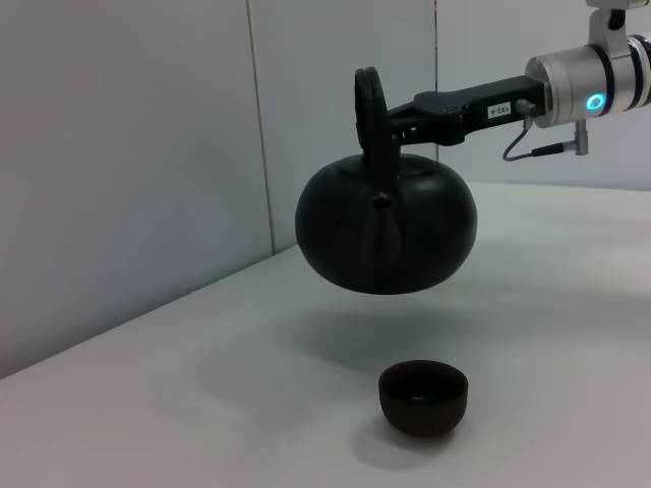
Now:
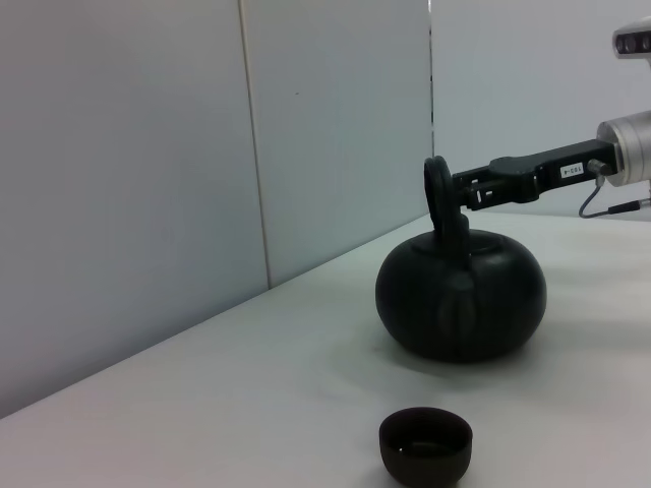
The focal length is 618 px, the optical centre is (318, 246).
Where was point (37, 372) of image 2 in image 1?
[47, 331]
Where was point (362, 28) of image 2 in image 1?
out of view
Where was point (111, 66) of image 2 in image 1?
[115, 30]
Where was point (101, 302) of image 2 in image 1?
[108, 264]
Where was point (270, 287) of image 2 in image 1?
[274, 252]
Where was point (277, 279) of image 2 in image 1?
[281, 244]
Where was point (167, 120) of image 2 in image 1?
[170, 85]
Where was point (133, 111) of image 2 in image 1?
[137, 76]
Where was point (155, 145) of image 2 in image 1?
[158, 111]
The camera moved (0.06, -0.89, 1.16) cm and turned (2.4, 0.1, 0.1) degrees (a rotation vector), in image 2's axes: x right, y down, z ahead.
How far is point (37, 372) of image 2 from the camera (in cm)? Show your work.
Same point in image 1: (47, 331)
Lens distortion: small
Without the rotation = (47, 331) rotated by (-2.4, -0.1, -0.1) degrees = (44, 358)
Shift in y = 358 - 372 = -14 px
Pixels from centre = 358 - 246 = 112 px
Depth = (focal length * move down - pixels from centre * move ahead) / shift = (618 * (-0.89) - 112 * 1.16) / (-14) = (-550.02 - 129.92) / (-14) = -679.94 / (-14) = 48.6 cm
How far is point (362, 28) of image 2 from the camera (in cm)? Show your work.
Same point in image 1: out of view, so can't triangulate
Estimated depth ~ 77.9 cm
